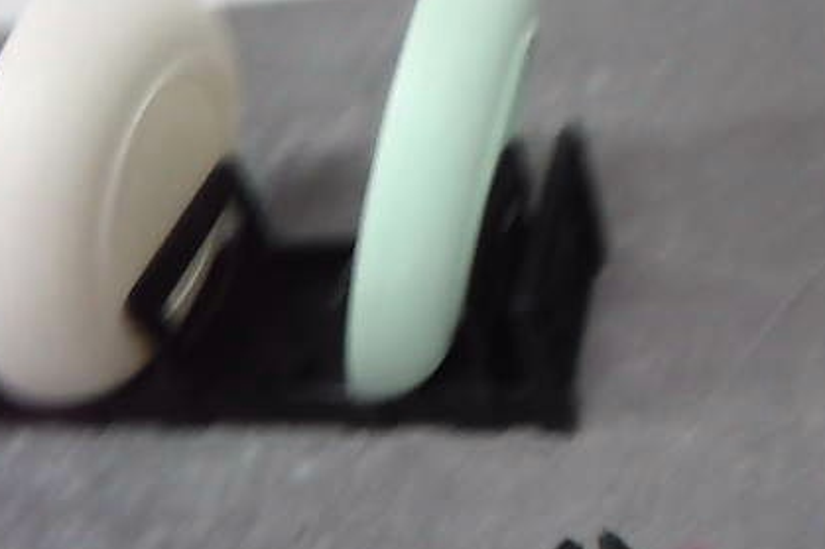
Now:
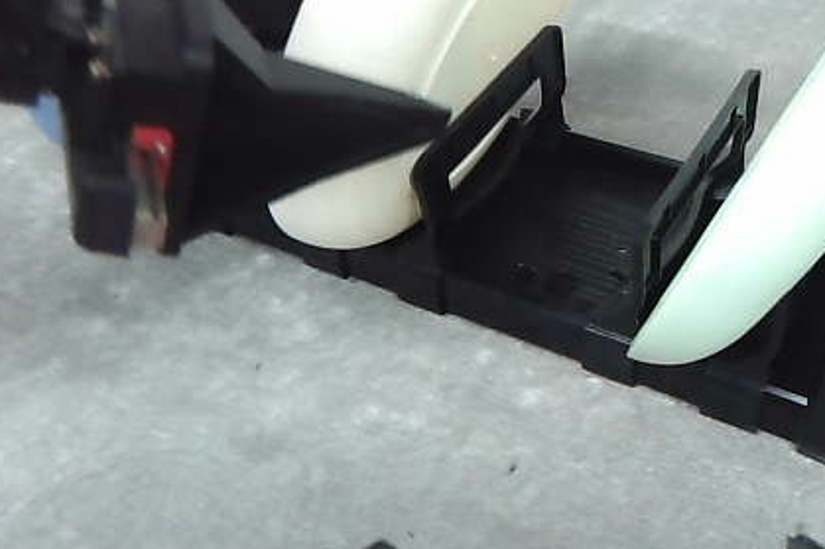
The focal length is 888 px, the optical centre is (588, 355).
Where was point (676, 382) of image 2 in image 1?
[427, 413]
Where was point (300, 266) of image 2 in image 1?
[61, 429]
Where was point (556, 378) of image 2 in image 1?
[323, 447]
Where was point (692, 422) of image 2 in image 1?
[451, 440]
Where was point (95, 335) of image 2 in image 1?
out of view
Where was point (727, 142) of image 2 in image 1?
hidden
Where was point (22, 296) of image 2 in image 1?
out of view
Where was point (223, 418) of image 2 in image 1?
out of view
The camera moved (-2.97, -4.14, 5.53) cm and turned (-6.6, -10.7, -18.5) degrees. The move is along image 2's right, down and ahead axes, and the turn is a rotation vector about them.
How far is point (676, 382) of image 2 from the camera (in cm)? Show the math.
In image 1: (427, 413)
Lens distortion: small
Corrected for the turn = (427, 413) rotated by (6.6, 10.7, 18.5) degrees = (598, 285)
Disparity in y = 285 - 382 = -97 px
Pixels from centre = 285 - 355 = -70 px
Depth = (focal length * move down - pixels from centre * move ahead) / disparity = (888 * (-4.14) - (-70) * 5.53) / (-97) = (-3676.32 - (-387.1)) / (-97) = -3289.22 / (-97) = 33.9 cm
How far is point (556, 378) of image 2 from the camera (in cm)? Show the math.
In image 1: (323, 447)
Lens distortion: small
Corrected for the turn = (323, 447) rotated by (6.6, 10.7, 18.5) degrees = (495, 285)
Disparity in y = 285 - 378 = -93 px
Pixels from centre = 285 - 355 = -70 px
Depth = (focal length * move down - pixels from centre * move ahead) / disparity = (888 * (-4.14) - (-70) * 5.53) / (-93) = (-3676.32 - (-387.1)) / (-93) = -3289.22 / (-93) = 35.4 cm
